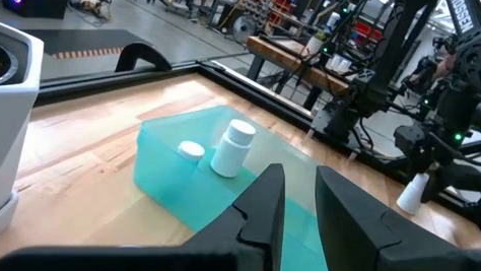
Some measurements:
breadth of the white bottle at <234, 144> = 39 millimeters
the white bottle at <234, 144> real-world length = 79 millimeters
